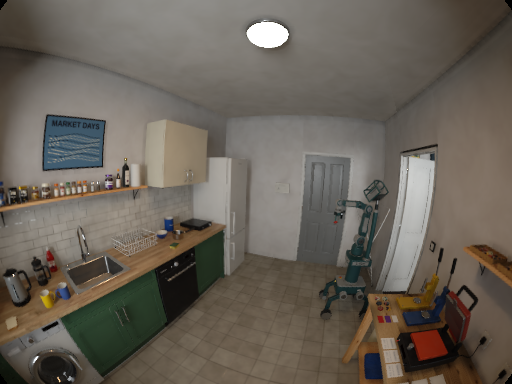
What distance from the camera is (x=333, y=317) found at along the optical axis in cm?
184.7

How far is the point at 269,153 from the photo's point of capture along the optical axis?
11.028ft

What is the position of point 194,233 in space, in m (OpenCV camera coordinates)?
(-0.754, 0.509, 2.200)

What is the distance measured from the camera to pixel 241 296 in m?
2.33

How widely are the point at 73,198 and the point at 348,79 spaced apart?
280.3cm

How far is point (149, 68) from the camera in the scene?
4.446 feet

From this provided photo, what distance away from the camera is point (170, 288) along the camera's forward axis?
5.217 ft

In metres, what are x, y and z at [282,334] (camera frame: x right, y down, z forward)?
(0.288, 1.551, 1.640)

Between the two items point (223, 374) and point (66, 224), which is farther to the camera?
point (223, 374)

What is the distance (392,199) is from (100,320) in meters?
3.55

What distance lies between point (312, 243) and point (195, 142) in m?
2.61

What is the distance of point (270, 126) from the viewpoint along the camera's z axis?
3.29m

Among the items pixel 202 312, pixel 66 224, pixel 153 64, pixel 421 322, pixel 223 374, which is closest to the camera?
pixel 421 322

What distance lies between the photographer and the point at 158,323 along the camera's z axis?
4.553 feet

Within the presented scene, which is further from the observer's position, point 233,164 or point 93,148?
point 233,164

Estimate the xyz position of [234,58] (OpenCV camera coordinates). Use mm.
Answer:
(-187, -1158, 1352)

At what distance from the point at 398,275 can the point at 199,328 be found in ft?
9.31

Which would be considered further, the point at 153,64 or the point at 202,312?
the point at 202,312

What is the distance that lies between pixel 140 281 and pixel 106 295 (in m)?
0.36

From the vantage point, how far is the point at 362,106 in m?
2.17

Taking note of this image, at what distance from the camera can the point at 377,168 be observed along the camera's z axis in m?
2.74

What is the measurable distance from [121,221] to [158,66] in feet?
5.25

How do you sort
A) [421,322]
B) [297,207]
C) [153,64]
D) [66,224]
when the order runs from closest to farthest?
1. [421,322]
2. [66,224]
3. [153,64]
4. [297,207]
